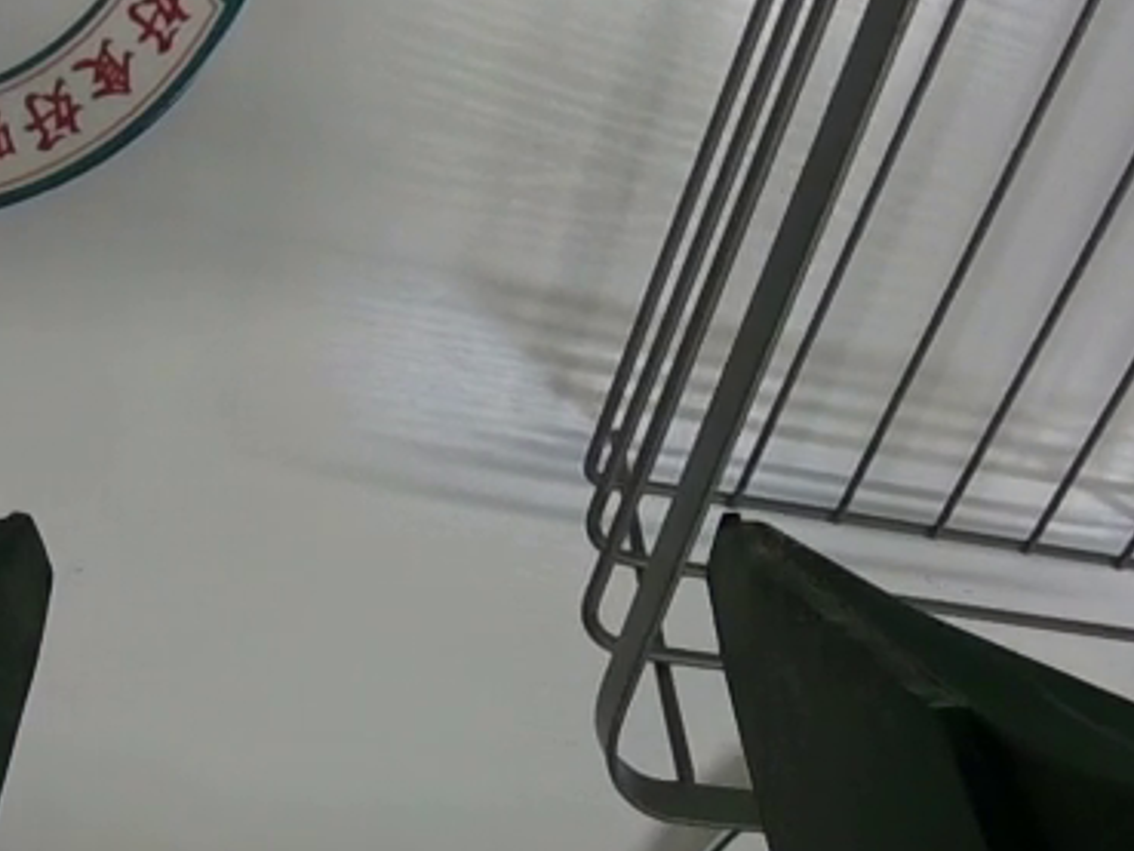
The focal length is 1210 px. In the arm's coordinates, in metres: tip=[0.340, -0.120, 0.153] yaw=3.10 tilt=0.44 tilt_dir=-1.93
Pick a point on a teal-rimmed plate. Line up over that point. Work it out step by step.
Teal-rimmed plate: at (47, 112)
Where the gripper would land: (301, 195)
Offset right in the image ≈ -0.053 m
Offset up in the image ≈ 0.023 m
Image right, in the arm's axes = (cos(yaw), sin(yaw)) = (cos(3.10), sin(3.10)) = (-0.999, 0.042)
Image up, in the arm's axes = (-sin(yaw), cos(yaw)) = (-0.042, -0.999)
Move = offset right · image right + offset up · image up = -0.053 · (-0.999, 0.042) + 0.023 · (-0.042, -0.999) = (0.052, -0.025) m
Goal = tip + move = (0.340, -0.120) + (0.052, -0.025) = (0.392, -0.145) m
Length of the move = √(0.052² + (-0.025)²) = 0.058 m
Lined up before moving (within 0.02 m)? 0.058 ≥ 0.02, so no
